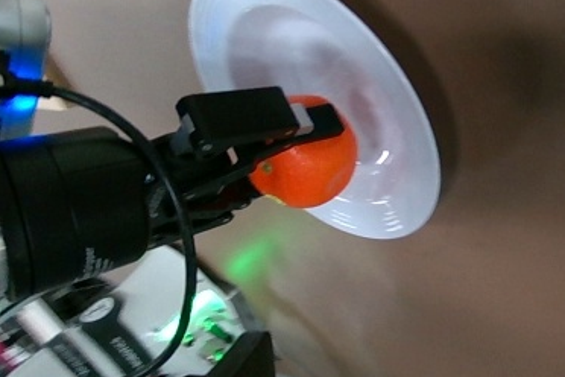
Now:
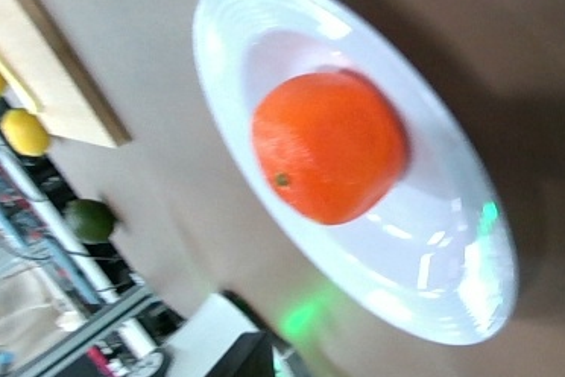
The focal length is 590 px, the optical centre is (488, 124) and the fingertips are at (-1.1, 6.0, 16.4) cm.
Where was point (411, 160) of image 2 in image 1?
[365, 103]
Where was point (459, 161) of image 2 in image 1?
[404, 97]
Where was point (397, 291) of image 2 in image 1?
[348, 204]
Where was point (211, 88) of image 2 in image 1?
[199, 53]
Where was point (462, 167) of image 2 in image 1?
[406, 101]
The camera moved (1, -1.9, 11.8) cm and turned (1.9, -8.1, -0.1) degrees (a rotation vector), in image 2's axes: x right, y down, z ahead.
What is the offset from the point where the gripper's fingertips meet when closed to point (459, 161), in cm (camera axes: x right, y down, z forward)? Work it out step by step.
Match in image 1: (404, 97)
Lens distortion: small
With the camera's turn undone = (404, 97) rotated by (-1.9, 8.1, 0.1) degrees = (488, 117)
Shift in y = 117 − 161 = -44 px
Pixels from centre = 117 − 124 = -7 px
Depth = (focal length × move down − pixels from centre × move ahead) / shift = (590 × (-1.9) − (-7) × 11.8) / (-44) = (-1121 − (-82.6)) / (-44) = -1038.4 / (-44) = 23.6 cm
Right of the camera = (x − centre x) × depth / focal length = (459 − 488) × 23.6 / 590 = -1.2 cm
Down from the camera = (y − centre y) × depth / focal length = (161 − 124) × 23.6 / 590 = 1.5 cm
Offset = (right, down, depth) − fingertips = (-1.2, 1.5, 23.6) − (-1.1, 6.0, 16.4) = (-0.1, -4.5, 7.2) cm
Between the fingers? no
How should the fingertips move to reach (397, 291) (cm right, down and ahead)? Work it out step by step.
Match in image 1: (348, 204)
Lens distortion: small
With the camera's turn undone = (348, 204) rotated by (-1.9, 8.1, 0.1) degrees = (433, 222)
Shift in y = 222 − 291 = -69 px
Pixels from centre = 222 − 124 = 98 px
Depth = (focal length × move down − pixels from centre × move ahead) / shift = (590 × (-1.9) − 98 × 11.8) / (-69) = (-1121 − 1156.4) / (-69) = -2277.4 / (-69) = 33.0 cm
Right of the camera = (x − centre x) × depth / focal length = (397 − 488) × 33.0 / 590 = -5.1 cm
Down from the camera = (y − centre y) × depth / focal length = (291 − 124) × 33.0 / 590 = 9.3 cm
Offset = (right, down, depth) − fingertips = (-5.1, 9.3, 33.0) − (-1.1, 6.0, 16.4) = (-4.0, 3.3, 16.6) cm
Between the fingers? no
